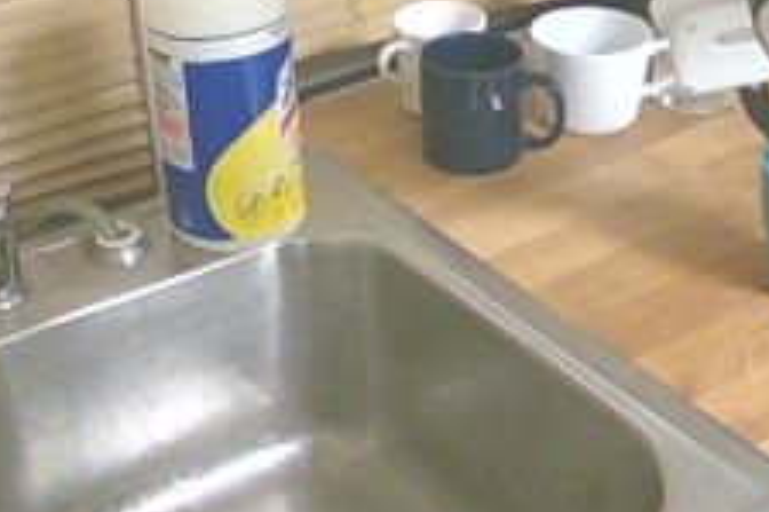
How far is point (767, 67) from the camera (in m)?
0.822
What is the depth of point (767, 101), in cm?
85.5
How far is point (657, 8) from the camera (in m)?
0.815
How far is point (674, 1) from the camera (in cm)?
80.9
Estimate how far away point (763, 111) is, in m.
0.862
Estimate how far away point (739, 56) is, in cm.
81.8
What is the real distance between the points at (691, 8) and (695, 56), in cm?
3.8
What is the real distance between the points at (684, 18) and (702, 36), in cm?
1.8
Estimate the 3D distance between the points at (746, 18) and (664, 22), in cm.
4.7
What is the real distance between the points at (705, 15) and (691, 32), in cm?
1.5
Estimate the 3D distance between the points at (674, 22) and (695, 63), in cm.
3.8
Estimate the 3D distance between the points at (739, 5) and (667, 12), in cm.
4.2
